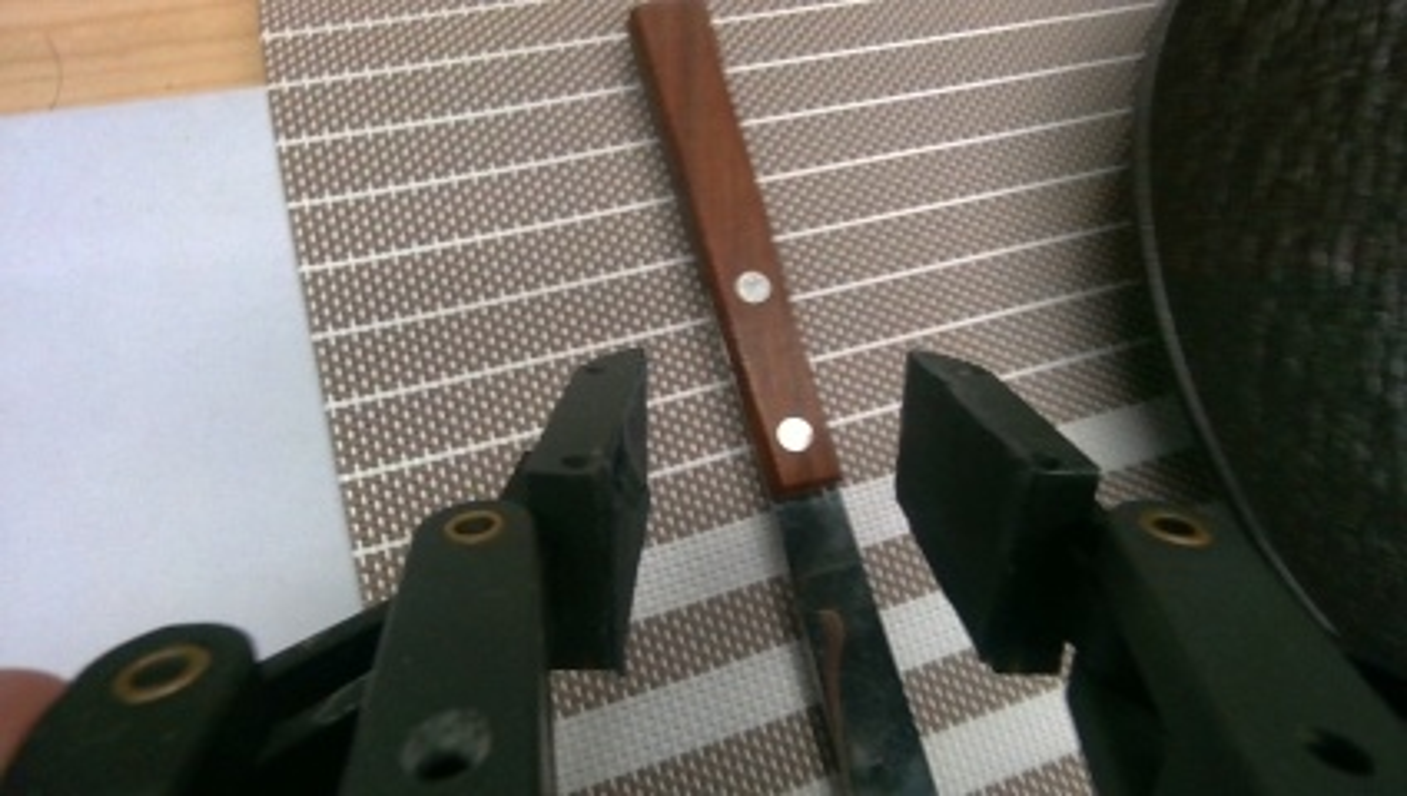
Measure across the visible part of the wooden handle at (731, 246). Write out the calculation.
Actual span ≈ 1.3 cm
Edge pixels: (698, 256), (768, 236)
Span in pixels = √((768 - 698)² + (256 - 236)²) = 73 px
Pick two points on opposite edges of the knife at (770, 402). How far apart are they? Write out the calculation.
Actual span ≈ 1.3 cm
Edge pixels: (743, 410), (813, 390)
Span in pixels = √((813 - 743)² + (410 - 390)²) = 73 px
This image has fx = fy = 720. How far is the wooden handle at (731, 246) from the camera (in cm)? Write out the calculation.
Depth = focal length × actual span / span in pixels = 720 × 1.3 / 73 = 12.8 cm
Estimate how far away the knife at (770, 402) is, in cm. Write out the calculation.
Depth = focal length × actual span / span in pixels = 720 × 1.3 / 73 = 12.8 cm
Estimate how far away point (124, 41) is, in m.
0.15
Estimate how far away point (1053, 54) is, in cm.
16.1
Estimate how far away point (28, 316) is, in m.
0.12
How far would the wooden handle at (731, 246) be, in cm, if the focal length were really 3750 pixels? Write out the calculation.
Depth = focal length × actual span / span in pixels = 3750 × 1.3 / 73 = 66.8 cm
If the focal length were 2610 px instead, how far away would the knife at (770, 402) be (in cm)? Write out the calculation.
Depth = focal length × actual span / span in pixels = 2610 × 1.3 / 73 = 46.5 cm
